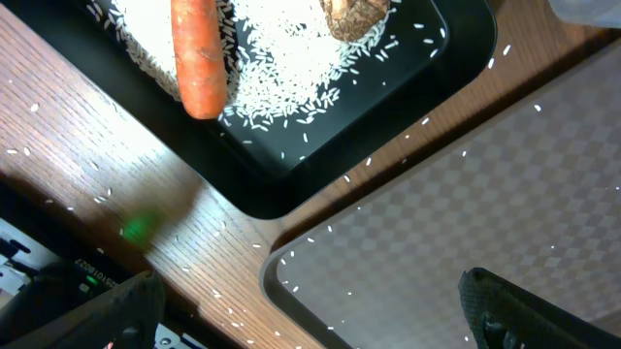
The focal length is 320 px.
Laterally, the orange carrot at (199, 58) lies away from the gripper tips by 6.4 cm to the left.
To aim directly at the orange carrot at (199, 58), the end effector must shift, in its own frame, up.
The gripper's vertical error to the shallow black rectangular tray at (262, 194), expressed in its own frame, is 4.4 cm down.
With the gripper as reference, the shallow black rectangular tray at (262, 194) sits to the left.
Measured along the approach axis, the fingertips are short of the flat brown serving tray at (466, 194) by 15.2 cm.
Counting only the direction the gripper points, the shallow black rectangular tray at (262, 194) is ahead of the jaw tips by 13.3 cm.
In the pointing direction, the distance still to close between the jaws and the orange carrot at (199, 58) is 11.8 cm.
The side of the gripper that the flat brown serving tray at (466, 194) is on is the right.
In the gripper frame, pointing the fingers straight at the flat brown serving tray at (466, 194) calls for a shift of 12.5 cm to the right and 5.4 cm down.
